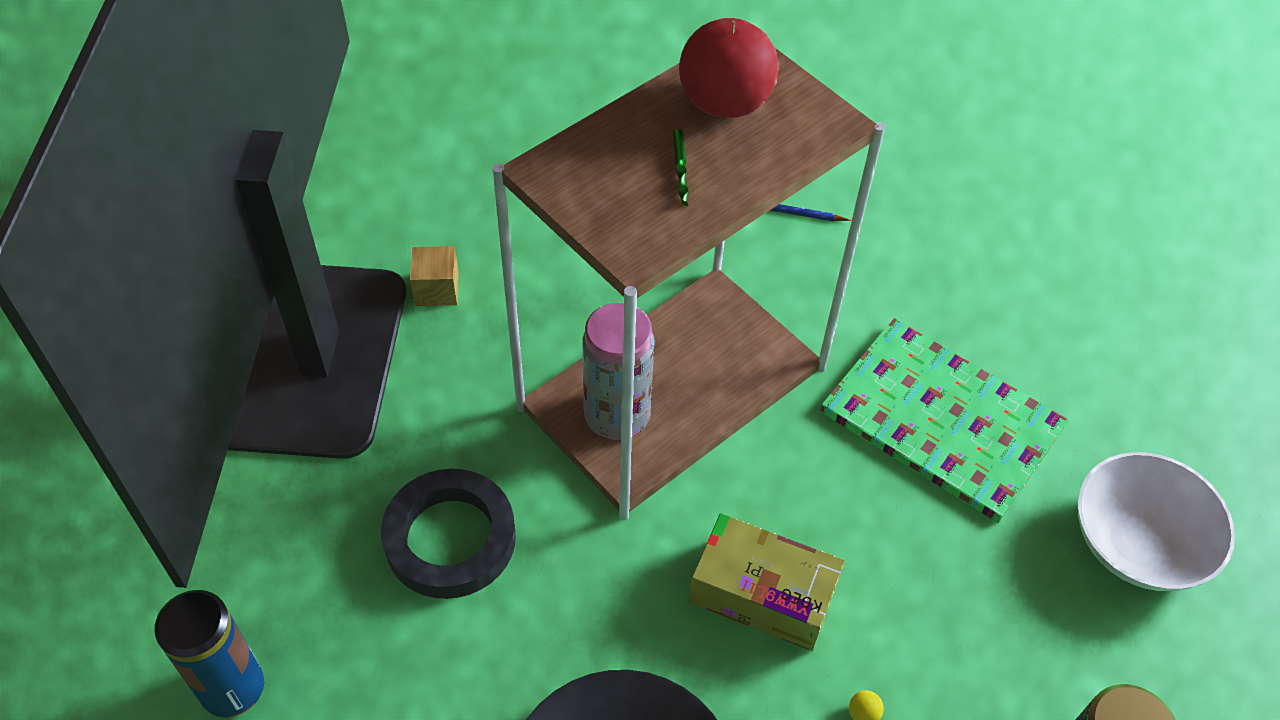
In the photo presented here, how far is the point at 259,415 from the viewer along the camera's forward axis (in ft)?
3.93

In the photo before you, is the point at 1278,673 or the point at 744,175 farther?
the point at 1278,673

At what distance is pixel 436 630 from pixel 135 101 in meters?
0.50

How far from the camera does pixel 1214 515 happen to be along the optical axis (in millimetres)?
1136

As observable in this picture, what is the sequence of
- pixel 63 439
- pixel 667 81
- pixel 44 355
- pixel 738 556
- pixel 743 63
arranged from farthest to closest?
pixel 63 439
pixel 738 556
pixel 667 81
pixel 743 63
pixel 44 355

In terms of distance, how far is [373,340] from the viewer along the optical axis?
1251 millimetres

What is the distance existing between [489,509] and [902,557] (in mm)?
368

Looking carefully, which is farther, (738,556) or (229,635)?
(738,556)

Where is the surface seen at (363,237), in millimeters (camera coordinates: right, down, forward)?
(-288, -127, 1339)

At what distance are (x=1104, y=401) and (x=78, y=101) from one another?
93.9 cm

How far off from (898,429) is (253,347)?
0.58m

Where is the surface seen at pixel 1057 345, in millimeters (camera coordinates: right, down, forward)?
(415, -14, 1280)

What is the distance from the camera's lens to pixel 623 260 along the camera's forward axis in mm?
907

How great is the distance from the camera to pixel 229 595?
1105 millimetres

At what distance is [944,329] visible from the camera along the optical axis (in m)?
1.29

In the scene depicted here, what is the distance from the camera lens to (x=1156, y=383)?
4.121 feet

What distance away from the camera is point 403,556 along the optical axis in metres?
1.10
